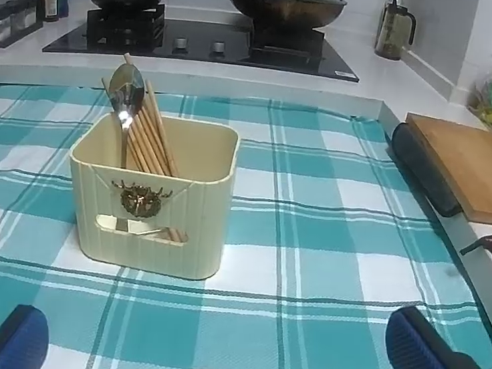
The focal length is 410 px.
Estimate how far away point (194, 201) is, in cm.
36.8
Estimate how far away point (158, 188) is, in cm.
36.5
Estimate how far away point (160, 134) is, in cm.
45.6
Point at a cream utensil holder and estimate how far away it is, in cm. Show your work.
Pixel: (190, 204)
Edges: (72, 182), (230, 205)
Apparent size = sqrt((230 - 72)^2 + (205 - 182)^2) = 160 px
Real size: about 15.3 cm
Depth = focal length * real size / apparent size = 410 * 15.3 / 160 = 39.2 cm
